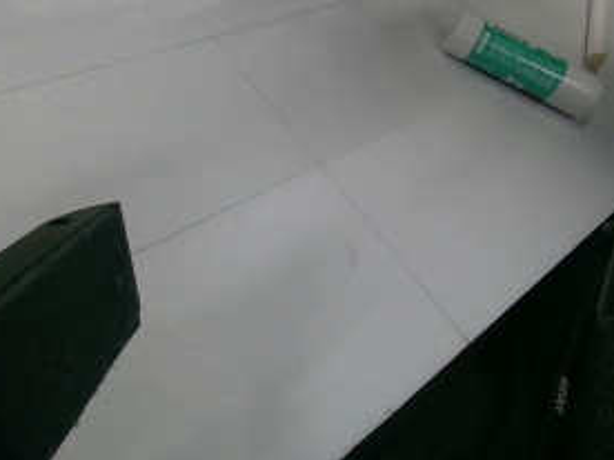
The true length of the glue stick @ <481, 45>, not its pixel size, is 96 mm.
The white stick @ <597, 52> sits 333 mm from the camera.
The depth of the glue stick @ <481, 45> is 282 mm.
